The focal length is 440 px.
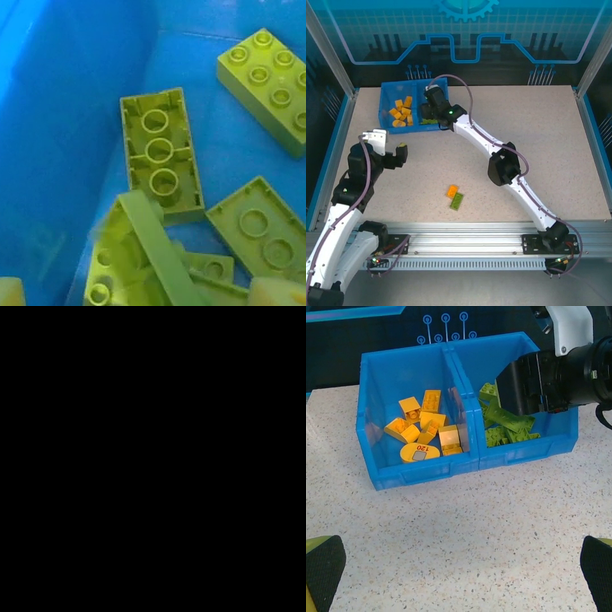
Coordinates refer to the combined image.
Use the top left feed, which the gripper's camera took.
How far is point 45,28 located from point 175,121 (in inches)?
3.65

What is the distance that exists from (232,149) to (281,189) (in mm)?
31

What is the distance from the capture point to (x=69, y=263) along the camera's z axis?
0.653 feet

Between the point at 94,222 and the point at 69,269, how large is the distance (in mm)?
26

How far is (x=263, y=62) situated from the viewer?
0.739ft

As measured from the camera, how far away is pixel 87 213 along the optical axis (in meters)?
0.21

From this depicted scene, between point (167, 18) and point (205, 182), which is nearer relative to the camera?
point (205, 182)

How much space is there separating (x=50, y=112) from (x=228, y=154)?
0.343 feet

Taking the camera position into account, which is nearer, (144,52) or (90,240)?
(90,240)

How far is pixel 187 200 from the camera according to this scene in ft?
0.67

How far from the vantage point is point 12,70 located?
130 mm

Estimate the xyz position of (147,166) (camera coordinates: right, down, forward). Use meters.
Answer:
(-0.003, 0.006, 0.210)

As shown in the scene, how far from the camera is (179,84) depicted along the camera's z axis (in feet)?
0.81

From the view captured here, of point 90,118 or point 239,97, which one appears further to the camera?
point 239,97

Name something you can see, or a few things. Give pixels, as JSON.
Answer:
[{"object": "blurred green brick", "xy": [178, 295]}]

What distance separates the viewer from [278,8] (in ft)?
0.73

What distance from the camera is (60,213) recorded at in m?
0.18

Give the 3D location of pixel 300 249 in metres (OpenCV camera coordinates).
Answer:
(0.063, 0.041, 0.193)
